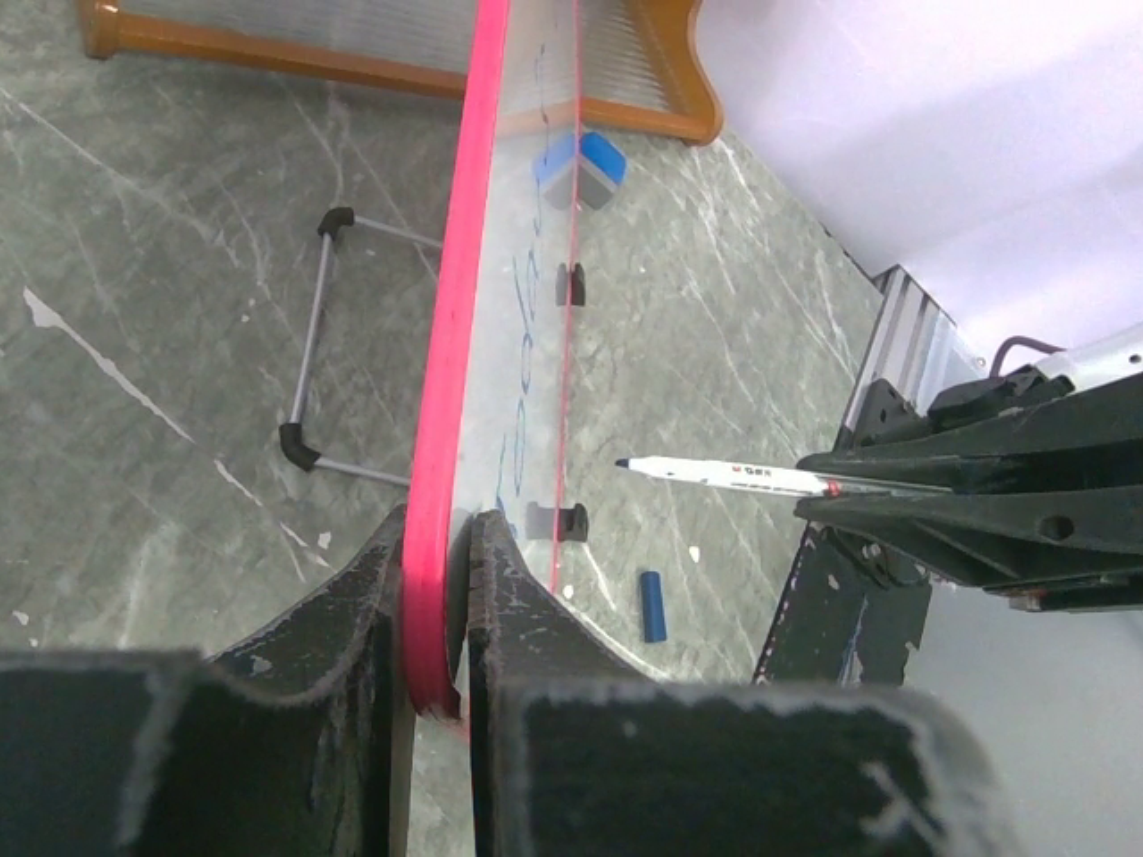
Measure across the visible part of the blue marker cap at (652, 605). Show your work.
Real span ≈ 4.1 cm
Opposite edges: (650, 570), (655, 641)
Apparent span = sqrt((655 - 650)^2 + (641 - 570)^2) = 71 px
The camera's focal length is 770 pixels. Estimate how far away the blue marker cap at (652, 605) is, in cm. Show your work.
Depth = focal length * real span / apparent span = 770 * 4.1 / 71 = 44.5 cm
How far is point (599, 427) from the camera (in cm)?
48.9
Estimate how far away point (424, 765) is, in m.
0.35
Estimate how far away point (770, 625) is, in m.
0.50
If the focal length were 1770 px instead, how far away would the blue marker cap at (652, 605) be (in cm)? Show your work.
Depth = focal length * real span / apparent span = 1770 * 4.1 / 71 = 102.2 cm
